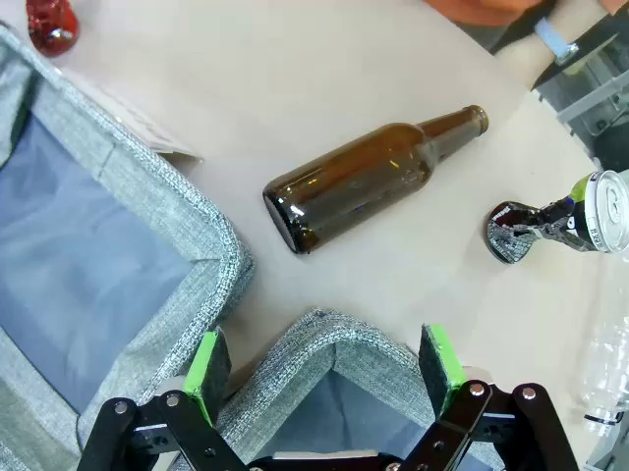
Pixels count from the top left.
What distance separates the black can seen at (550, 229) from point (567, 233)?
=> The distance of the black can seen at (550, 229) from point (567, 233) is about 1.8 centimetres.
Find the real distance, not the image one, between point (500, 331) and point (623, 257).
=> As the crow flies, point (500, 331) to point (623, 257) is 22.2 centimetres.
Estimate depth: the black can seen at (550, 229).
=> The range from the camera to the black can seen at (550, 229) is 21.0 centimetres.
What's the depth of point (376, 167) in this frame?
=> The estimated depth of point (376, 167) from the camera is 22.7 centimetres.
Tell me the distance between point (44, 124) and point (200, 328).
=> The vector from point (44, 124) to point (200, 328) has a length of 24.2 centimetres.
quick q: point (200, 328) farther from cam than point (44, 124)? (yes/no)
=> No.
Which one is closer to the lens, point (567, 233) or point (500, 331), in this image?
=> Between point (567, 233) and point (500, 331), the one more in the foreground is point (567, 233).
